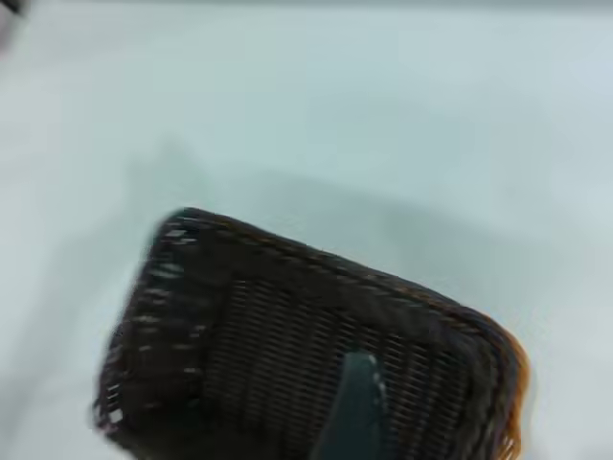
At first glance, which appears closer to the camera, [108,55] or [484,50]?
[484,50]

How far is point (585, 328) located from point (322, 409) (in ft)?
0.750

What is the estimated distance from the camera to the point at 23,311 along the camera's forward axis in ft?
2.337

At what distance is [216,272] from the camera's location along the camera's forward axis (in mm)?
570

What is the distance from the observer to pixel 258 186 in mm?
634

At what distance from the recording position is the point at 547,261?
1.624ft

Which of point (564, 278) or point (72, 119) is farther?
point (72, 119)

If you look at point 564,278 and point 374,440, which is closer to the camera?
point 374,440

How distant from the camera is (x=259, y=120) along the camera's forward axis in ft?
2.164

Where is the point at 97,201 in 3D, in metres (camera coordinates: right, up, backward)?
(-0.251, 0.041, -0.720)

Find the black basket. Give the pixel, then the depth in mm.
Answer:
(269,335), 559 mm

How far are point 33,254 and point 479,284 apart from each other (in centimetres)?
54.0

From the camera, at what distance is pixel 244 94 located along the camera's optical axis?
67.9cm

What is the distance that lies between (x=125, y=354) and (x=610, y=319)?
15.88 inches

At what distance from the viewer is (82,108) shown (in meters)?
0.781

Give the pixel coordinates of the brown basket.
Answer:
(517, 384)

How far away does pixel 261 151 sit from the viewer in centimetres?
64.5

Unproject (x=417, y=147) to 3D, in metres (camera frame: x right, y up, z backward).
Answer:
(0.113, 0.086, -0.572)

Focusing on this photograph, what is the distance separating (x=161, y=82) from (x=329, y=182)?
0.284 metres
